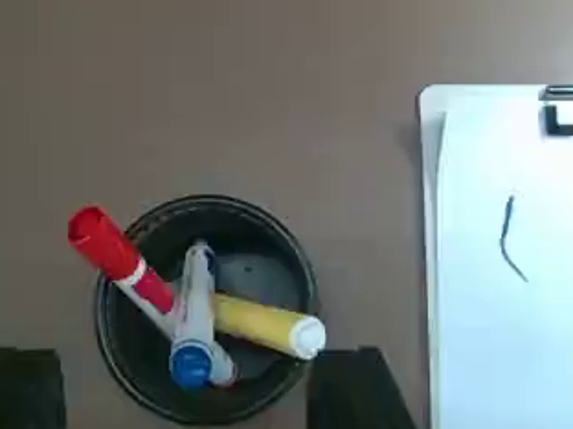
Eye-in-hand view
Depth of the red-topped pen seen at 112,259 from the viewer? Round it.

26 centimeters

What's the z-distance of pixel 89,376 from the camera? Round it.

38 centimeters

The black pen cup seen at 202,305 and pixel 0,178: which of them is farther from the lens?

Pixel 0,178

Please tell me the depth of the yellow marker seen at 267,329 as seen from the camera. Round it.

28 centimeters

